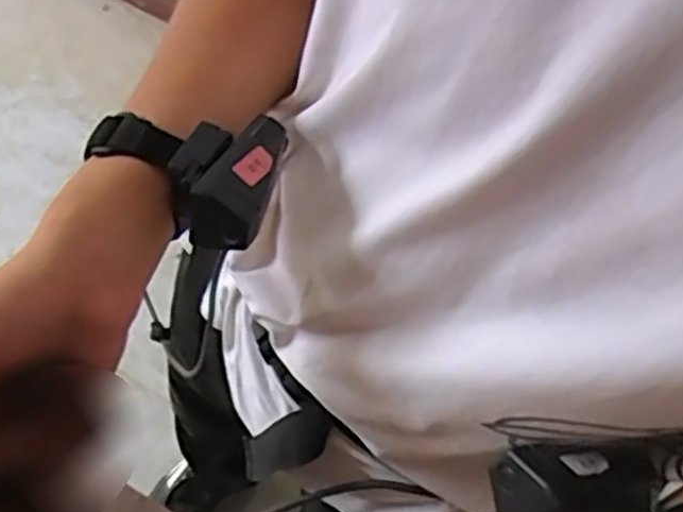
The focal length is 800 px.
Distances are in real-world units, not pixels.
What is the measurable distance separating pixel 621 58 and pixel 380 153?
12.9 centimetres

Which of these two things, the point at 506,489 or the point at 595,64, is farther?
the point at 506,489

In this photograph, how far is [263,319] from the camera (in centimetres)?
44.0

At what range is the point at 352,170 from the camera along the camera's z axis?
37.7 cm

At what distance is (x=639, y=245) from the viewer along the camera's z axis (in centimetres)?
27.6

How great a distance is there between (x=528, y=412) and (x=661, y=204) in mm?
108

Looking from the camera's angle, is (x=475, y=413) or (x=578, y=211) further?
(x=475, y=413)

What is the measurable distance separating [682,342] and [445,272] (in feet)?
0.31

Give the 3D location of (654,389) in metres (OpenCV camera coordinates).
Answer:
(0.103, 0.044, 0.288)

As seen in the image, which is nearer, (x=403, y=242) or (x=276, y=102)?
(x=403, y=242)

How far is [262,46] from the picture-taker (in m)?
0.41

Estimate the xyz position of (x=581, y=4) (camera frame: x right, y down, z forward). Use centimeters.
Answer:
(7.0, -7.4, 24.9)

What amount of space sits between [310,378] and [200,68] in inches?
6.78

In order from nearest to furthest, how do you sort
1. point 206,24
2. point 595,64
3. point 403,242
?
point 595,64
point 403,242
point 206,24

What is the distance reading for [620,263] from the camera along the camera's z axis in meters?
0.28

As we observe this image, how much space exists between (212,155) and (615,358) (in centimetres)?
18.2

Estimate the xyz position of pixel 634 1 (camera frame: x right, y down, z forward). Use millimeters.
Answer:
(80, -71, 237)

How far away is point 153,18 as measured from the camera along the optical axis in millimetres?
1994

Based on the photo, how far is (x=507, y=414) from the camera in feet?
1.13

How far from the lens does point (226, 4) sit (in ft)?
1.36

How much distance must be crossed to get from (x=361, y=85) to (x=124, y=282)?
136 mm

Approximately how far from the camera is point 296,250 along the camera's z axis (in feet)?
1.38

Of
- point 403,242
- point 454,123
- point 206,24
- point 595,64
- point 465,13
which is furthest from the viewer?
point 206,24
